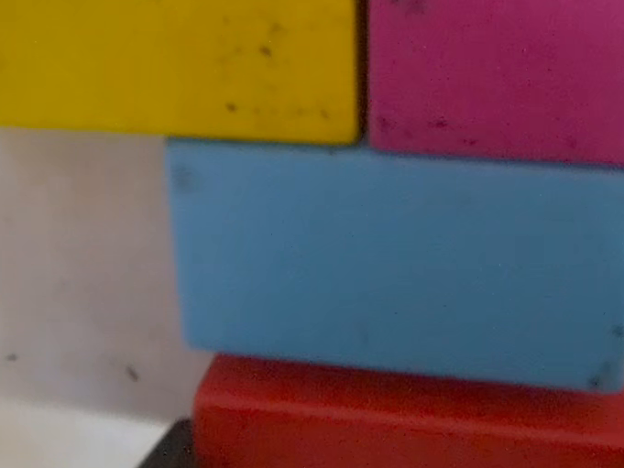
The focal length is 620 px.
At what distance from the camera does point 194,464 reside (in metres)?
0.098

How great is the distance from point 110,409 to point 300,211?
0.060m

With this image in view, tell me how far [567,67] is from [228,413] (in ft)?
0.201

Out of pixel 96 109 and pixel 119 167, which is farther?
pixel 119 167

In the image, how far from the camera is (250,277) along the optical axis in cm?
8.3

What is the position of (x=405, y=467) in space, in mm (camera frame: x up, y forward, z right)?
(-28, 89, 13)

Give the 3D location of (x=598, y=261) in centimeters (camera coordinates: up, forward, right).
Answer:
(-0.3, 7.0, 3.4)

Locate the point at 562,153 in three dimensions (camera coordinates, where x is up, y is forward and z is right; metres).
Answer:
(0.008, 0.065, 0.028)

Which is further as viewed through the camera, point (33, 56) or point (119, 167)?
point (119, 167)

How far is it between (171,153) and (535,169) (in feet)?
0.141

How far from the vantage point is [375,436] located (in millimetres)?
88

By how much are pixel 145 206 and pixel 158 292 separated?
0.014m

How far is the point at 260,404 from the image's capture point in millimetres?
90

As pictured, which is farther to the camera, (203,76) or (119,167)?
(119,167)

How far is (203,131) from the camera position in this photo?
74 millimetres

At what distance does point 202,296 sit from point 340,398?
0.073ft

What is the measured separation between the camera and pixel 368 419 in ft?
0.286

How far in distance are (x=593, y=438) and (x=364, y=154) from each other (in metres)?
0.046

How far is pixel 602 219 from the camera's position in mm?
68

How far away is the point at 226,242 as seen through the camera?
3.19 inches

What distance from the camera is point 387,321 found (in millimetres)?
81
